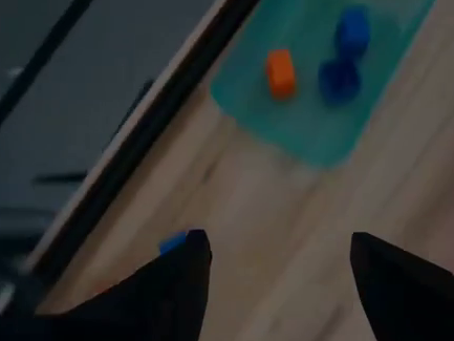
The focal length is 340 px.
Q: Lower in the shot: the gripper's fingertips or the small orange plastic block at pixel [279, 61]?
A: The gripper's fingertips
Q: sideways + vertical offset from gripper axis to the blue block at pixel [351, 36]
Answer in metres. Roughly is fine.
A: right 0.08; up 0.08
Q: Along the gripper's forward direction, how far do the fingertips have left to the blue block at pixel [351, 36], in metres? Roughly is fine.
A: 0.24
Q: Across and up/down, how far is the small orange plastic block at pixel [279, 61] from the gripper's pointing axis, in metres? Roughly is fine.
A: right 0.01; up 0.06
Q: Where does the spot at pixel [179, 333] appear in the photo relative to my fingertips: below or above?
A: Below
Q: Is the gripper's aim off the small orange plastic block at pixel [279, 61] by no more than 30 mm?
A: No
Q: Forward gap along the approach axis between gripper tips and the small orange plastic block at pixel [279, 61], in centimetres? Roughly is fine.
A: 24
